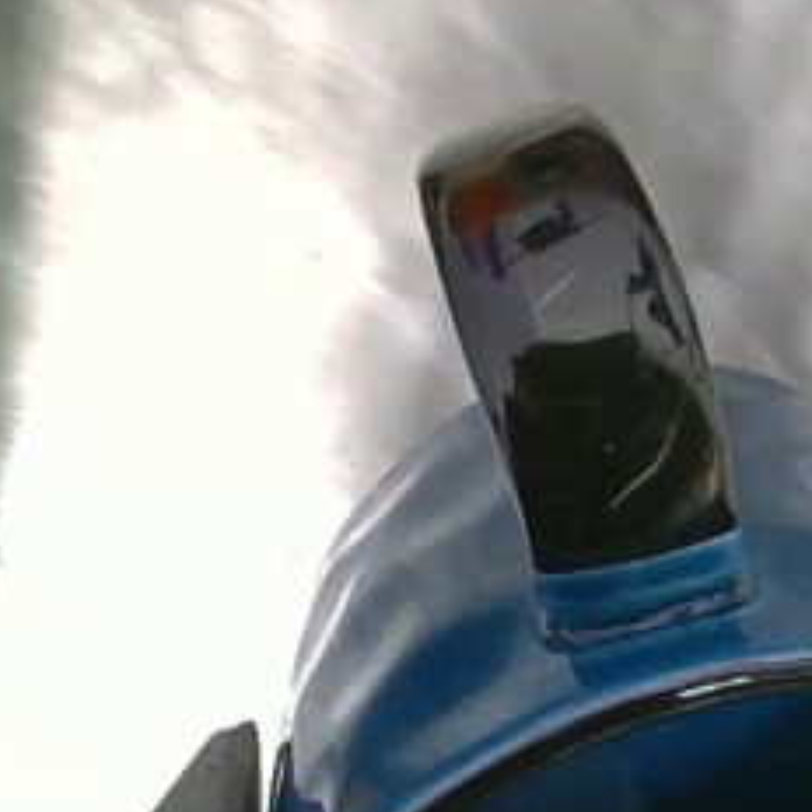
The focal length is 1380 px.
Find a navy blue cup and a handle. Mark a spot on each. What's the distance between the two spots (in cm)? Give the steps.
Navy blue cup: at (663, 656), depth: about 9.6 cm
Handle: at (561, 271), depth: about 9.3 cm
Difference in the image plane: about 2.7 cm
Depth difference = 9.6 - 9.3 = 0.3 cm
Distance = sqrt(difference in the image plane^2 + depth difference^2) = sqrt(2.7^2 + 0.3^2) = 2.7 cm
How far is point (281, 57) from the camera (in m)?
0.18
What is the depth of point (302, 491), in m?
0.21
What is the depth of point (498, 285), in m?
0.09
